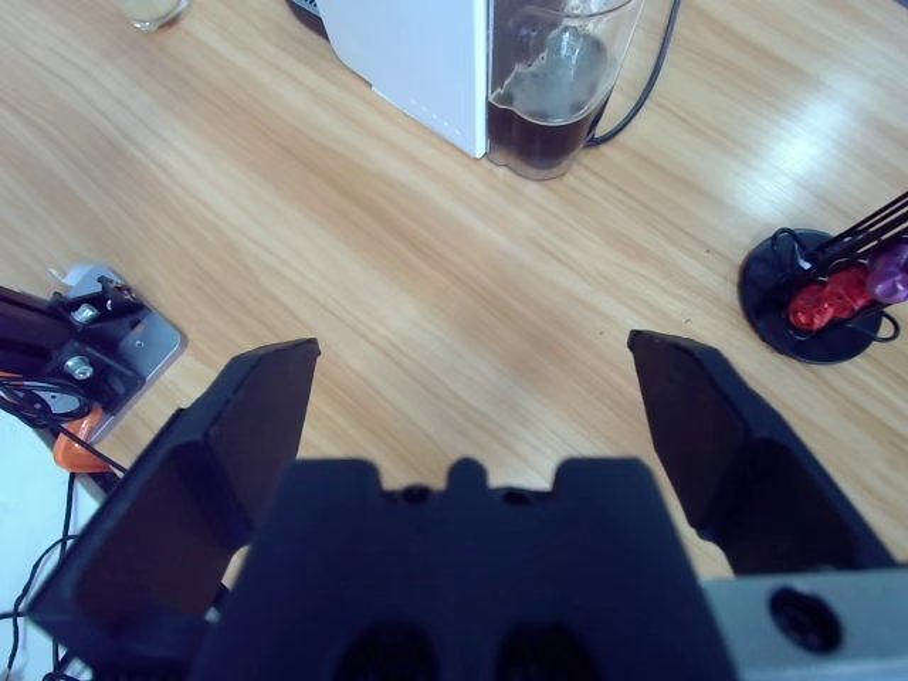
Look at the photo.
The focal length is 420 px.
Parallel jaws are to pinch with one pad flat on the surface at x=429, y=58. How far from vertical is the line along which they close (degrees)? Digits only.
89
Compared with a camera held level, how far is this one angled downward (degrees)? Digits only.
75
